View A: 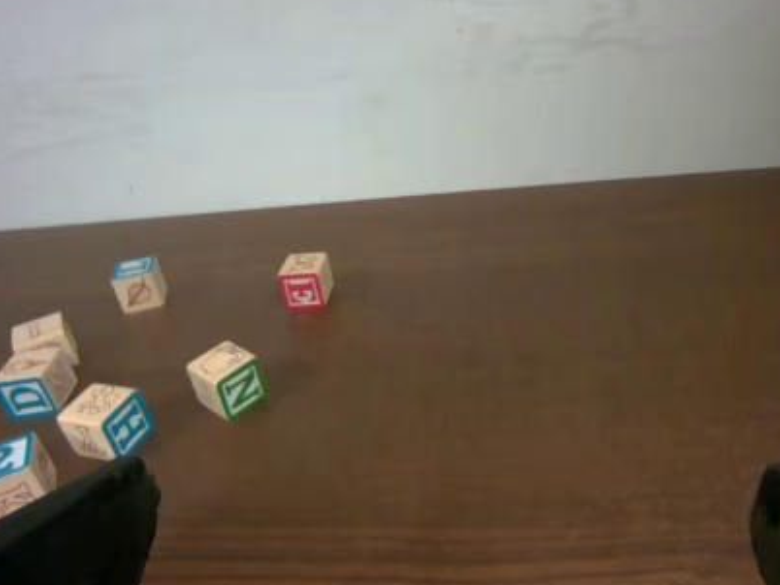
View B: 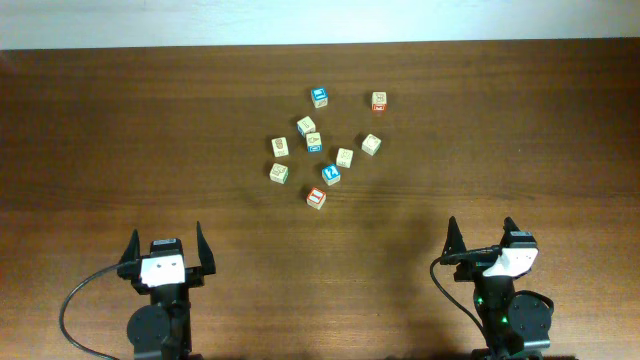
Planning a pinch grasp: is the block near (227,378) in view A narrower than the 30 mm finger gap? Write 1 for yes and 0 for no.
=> 0
